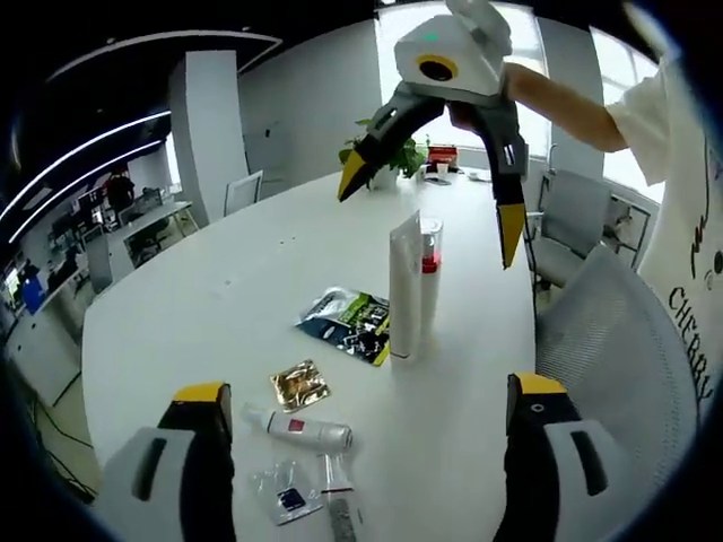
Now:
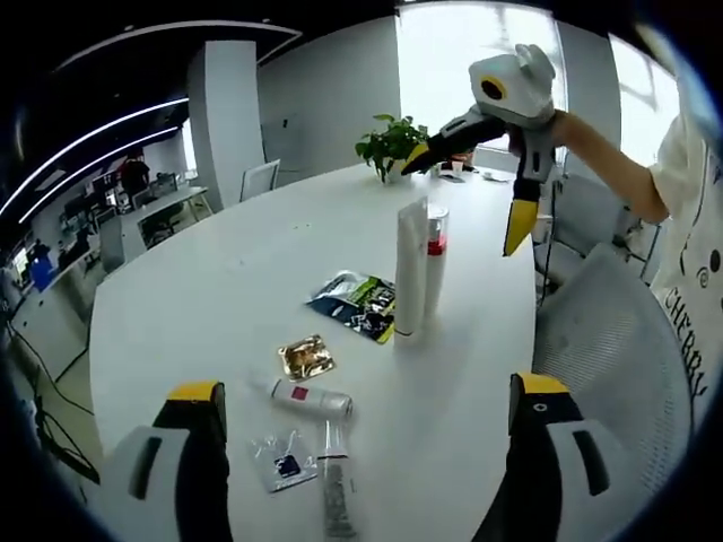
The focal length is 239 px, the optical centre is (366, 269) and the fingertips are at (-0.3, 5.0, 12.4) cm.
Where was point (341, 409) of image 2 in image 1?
[341, 440]
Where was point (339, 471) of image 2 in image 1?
[345, 504]
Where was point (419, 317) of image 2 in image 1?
[416, 339]
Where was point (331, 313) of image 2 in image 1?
[322, 335]
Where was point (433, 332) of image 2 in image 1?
[430, 353]
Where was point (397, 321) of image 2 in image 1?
[392, 342]
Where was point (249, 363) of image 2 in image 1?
[242, 394]
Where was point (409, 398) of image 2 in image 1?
[410, 423]
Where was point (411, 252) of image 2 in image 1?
[405, 274]
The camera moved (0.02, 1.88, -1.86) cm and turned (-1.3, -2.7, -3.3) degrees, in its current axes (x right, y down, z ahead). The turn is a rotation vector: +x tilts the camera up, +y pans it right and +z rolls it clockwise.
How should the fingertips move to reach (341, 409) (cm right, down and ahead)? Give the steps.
In image 1: (341, 440)
Lens distortion: too large to triangulate
Depth ≈ 20.5 cm
Right of the camera ≈ -2.4 cm
Down from the camera ≈ 13.7 cm
Offset = (right, down, depth) − fingertips = (-2.4, 13.7, 20.5) − (-0.3, 5.0, 12.4) = (-2.1, 8.7, 8.1) cm
If I closed now, would that point be between the fingertips? no
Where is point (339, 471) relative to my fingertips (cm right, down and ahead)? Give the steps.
In image 1: (345, 504)
Lens distortion: too large to triangulate
Depth ≈ 14.7 cm
Right of the camera ≈ -2.3 cm
Down from the camera ≈ 17.1 cm
Offset = (right, down, depth) − fingertips = (-2.3, 17.1, 14.7) − (-0.3, 5.0, 12.4) = (-2.0, 12.1, 2.3) cm
If I closed now, would that point be between the fingertips? no
